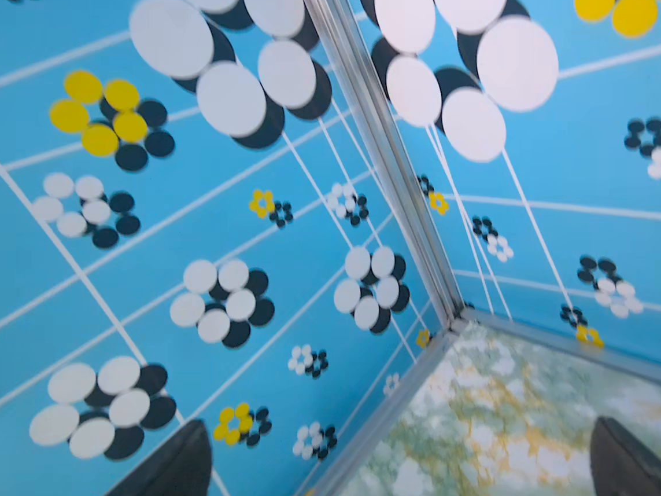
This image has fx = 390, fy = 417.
- Work out how far the metal corner post seen at (384, 121) is from the camera's viewpoint. Give it in cm. Leave out the unit.
= 55.1
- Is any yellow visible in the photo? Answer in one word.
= Yes
- Less than 20 cm between the lens and the spot at (609, 424)?
= Yes.
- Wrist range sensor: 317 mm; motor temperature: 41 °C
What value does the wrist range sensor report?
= The wrist range sensor reports 317 mm.
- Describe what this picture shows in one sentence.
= A tilted view of a corner where two blue panels with white and yellow flower-like dot patterns meet at a metal strip above a mottled pale surface, with dark gripper tips at the bottom edge.
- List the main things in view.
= Patterned wall panels, metal corner strip, mottled surface, dark gripper tips
